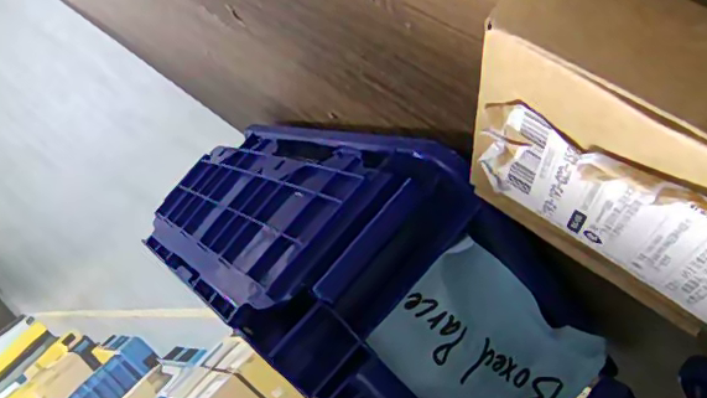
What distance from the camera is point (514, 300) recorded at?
37.2 cm

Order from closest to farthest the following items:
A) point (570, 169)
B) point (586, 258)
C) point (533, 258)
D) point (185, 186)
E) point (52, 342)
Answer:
point (570, 169) < point (586, 258) < point (533, 258) < point (185, 186) < point (52, 342)

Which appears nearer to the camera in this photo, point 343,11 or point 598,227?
point 598,227

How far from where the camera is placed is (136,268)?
715 millimetres

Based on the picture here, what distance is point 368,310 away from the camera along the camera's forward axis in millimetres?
323

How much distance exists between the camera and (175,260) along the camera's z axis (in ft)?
1.507

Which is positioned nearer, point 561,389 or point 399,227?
point 399,227

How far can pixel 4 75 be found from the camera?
885 mm

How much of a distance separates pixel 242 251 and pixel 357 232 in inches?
3.45

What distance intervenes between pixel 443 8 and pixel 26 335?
606mm

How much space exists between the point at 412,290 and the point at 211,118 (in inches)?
19.46

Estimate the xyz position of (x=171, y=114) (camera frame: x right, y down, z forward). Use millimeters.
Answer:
(-219, -99, 809)

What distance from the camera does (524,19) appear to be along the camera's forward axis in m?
0.202

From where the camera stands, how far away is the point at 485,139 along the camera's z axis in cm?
25.7

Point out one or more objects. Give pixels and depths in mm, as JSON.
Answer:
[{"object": "crumpled white shipping label", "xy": [645, 225], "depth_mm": 224}]

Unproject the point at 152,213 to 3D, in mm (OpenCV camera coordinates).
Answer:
(-226, 17, 747)

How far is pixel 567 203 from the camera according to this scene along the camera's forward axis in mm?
249

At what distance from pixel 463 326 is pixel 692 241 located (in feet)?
0.549
